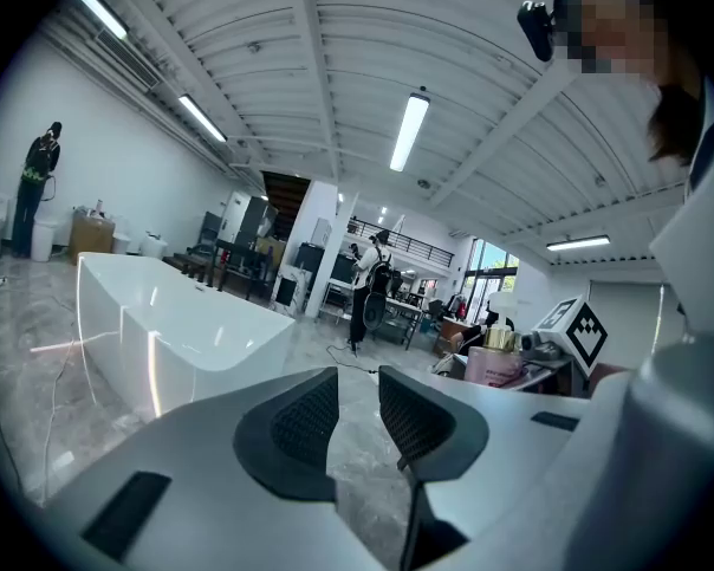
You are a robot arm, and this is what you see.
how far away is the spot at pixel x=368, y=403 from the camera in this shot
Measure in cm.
Approx. 134 cm
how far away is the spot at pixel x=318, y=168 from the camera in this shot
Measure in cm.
Approx. 318 cm
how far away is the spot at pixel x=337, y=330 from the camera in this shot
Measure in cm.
Approx. 300 cm
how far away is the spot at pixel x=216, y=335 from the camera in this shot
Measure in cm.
Approx. 60 cm
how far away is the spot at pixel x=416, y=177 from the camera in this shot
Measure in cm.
Approx. 269 cm
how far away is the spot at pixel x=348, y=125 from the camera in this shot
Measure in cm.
Approx. 197 cm
